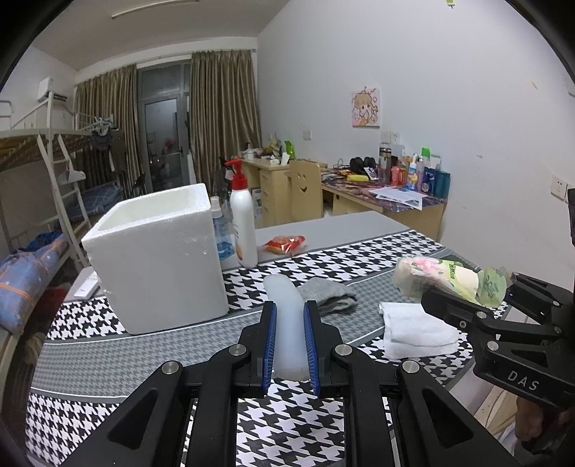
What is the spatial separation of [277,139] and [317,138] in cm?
110.0

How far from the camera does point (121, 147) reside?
2.411 m

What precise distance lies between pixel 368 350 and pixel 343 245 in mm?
288

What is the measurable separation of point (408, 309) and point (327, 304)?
0.120m

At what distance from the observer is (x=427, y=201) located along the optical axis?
2.920 ft

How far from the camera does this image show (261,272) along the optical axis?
409mm

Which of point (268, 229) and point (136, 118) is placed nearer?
point (268, 229)

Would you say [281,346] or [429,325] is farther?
[429,325]

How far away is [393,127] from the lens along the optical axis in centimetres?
118.6

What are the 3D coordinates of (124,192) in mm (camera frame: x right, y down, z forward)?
(-2752, -965, 2843)

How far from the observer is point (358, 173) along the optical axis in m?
1.352

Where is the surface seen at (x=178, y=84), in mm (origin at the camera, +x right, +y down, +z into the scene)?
(-1899, -2854, 2643)

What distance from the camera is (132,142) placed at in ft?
8.538

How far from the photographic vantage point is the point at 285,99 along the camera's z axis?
7.839ft

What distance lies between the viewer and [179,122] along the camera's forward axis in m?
2.989

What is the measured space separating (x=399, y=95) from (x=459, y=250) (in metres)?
1.029

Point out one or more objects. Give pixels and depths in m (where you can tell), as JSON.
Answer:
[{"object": "folded white towel", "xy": [413, 328], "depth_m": 0.250}, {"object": "open white foam box", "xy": [154, 258], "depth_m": 0.224}, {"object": "houndstooth cloth", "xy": [107, 363]}, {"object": "grey sock", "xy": [329, 296], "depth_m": 0.290}]

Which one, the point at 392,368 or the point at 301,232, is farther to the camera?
the point at 301,232
